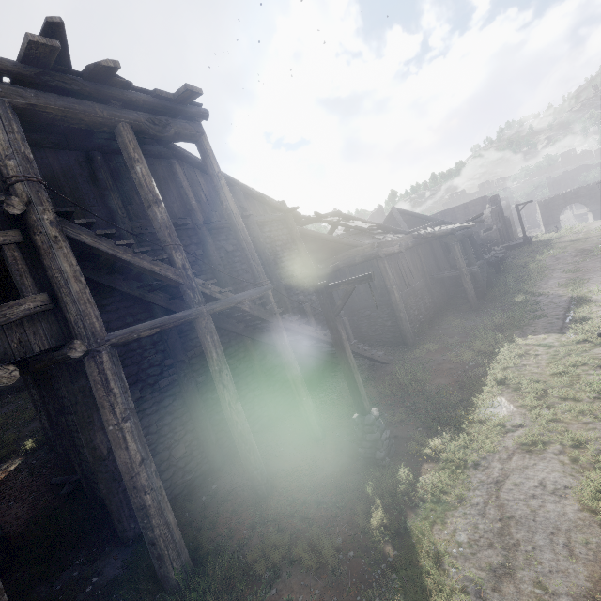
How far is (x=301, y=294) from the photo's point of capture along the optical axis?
13.6 meters

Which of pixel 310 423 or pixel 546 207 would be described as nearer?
pixel 310 423

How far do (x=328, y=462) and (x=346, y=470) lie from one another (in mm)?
683

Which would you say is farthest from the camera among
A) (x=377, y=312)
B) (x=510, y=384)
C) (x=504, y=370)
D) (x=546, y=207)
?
(x=546, y=207)

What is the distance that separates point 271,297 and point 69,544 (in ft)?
26.5

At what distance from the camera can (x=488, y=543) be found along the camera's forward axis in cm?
477

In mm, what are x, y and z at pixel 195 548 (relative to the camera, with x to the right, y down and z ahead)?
(-2303, 5463, 6609)

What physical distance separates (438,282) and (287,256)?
11764 mm

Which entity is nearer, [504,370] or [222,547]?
[222,547]

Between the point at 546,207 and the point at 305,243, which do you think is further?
the point at 546,207

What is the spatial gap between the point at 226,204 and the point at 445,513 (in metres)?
9.03

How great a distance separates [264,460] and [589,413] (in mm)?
8318

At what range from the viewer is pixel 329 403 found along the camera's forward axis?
11516 mm

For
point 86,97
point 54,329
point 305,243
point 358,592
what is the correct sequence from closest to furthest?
point 358,592, point 54,329, point 86,97, point 305,243

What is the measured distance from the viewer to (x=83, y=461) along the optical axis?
28.0 feet

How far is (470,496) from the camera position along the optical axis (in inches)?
226

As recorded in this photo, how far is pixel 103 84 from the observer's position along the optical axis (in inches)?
269

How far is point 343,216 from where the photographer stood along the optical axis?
2114 centimetres

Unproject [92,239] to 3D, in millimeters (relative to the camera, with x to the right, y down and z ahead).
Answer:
(-4291, -1250, 6199)

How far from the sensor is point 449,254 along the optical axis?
22969mm

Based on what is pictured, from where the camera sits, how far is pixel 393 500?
20.8ft

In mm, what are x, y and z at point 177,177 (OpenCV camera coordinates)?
(-4209, -4241, 10320)

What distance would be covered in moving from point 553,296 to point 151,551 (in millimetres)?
18856
